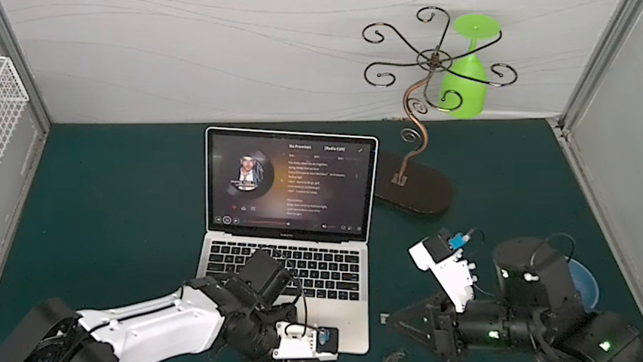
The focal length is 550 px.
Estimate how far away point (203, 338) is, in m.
0.61
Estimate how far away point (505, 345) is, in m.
0.62
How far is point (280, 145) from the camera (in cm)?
97.6
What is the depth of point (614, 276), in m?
1.02
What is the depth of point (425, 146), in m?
1.02
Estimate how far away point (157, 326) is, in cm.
55.0
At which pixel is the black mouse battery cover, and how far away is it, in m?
(391, 360), 0.895 m
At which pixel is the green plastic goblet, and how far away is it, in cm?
(466, 79), 85.8 cm
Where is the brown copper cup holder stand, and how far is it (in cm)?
(428, 70), 88.4 cm
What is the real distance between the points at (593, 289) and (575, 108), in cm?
45.8
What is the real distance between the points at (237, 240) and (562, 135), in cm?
78.0
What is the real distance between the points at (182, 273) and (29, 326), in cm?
51.2
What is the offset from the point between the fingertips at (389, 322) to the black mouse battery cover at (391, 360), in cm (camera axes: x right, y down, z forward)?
3.7, 11.1, 18.1
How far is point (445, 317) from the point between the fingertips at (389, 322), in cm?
11.0
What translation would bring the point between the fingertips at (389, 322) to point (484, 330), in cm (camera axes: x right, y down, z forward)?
9.0, -1.6, -9.4
